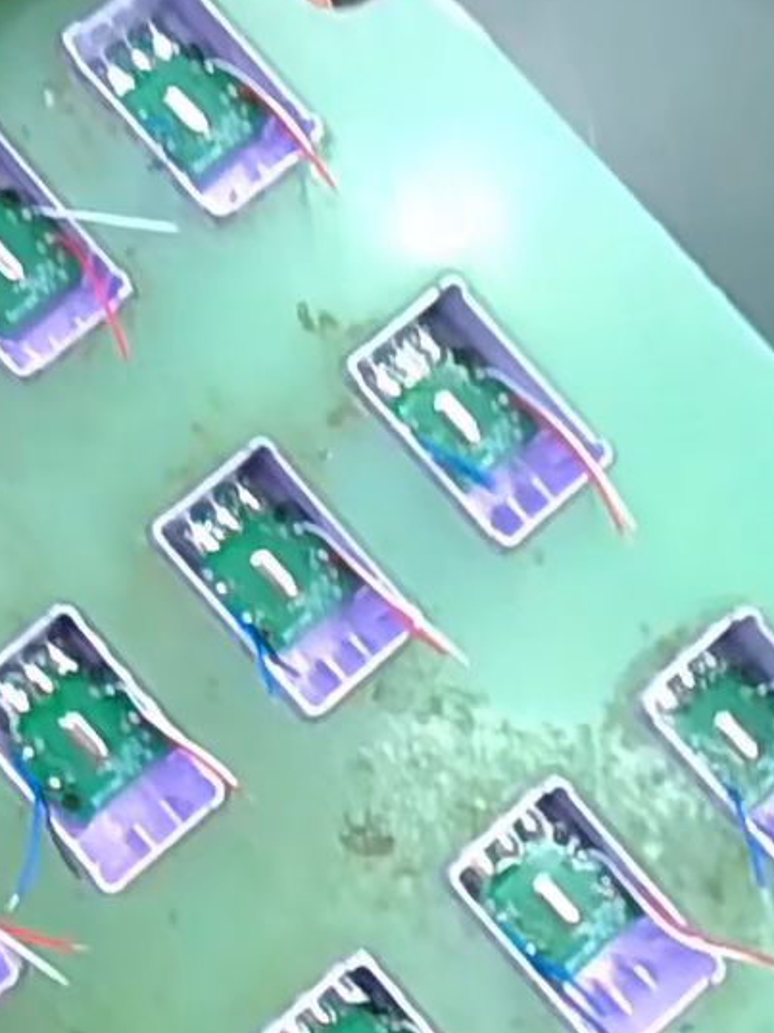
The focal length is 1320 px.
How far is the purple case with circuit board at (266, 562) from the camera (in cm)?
16.7
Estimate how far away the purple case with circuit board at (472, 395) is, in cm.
17.1
